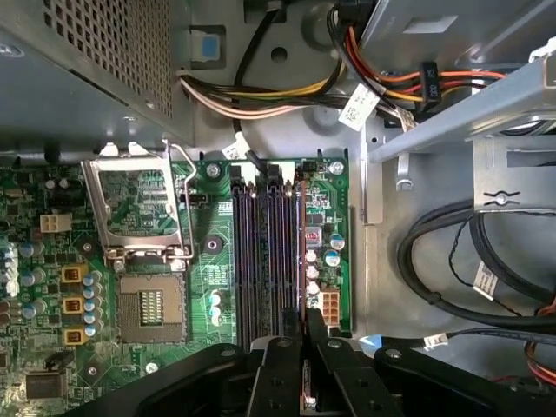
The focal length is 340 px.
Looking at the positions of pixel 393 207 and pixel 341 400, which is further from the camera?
pixel 393 207

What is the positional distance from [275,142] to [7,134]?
0.442 ft

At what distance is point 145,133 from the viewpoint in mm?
158

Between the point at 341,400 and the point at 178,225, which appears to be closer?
the point at 341,400

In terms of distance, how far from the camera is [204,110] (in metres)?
0.21

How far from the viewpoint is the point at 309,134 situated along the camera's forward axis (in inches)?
8.26

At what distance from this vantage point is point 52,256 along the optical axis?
0.20 metres

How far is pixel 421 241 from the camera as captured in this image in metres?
0.22

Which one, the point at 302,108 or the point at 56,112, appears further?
the point at 302,108

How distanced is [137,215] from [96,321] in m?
0.07

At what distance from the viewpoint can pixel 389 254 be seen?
21.6cm

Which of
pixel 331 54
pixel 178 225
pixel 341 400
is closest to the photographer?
pixel 341 400

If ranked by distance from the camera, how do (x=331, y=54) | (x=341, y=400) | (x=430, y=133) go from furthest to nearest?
(x=331, y=54) > (x=430, y=133) > (x=341, y=400)

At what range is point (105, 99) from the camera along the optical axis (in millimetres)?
109

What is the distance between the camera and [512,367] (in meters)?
0.21

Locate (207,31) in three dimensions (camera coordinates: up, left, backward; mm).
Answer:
(110, 44, -208)

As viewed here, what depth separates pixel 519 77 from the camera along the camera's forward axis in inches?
2.84

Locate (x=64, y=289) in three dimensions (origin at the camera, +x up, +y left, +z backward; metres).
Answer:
(-0.046, 0.127, -0.202)

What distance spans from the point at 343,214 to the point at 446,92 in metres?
0.09

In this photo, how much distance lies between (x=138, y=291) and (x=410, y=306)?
0.17 meters

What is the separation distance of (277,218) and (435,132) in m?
0.10

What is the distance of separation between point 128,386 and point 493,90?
0.12 meters

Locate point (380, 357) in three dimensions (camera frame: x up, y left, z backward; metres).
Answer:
(-0.044, -0.031, -0.103)
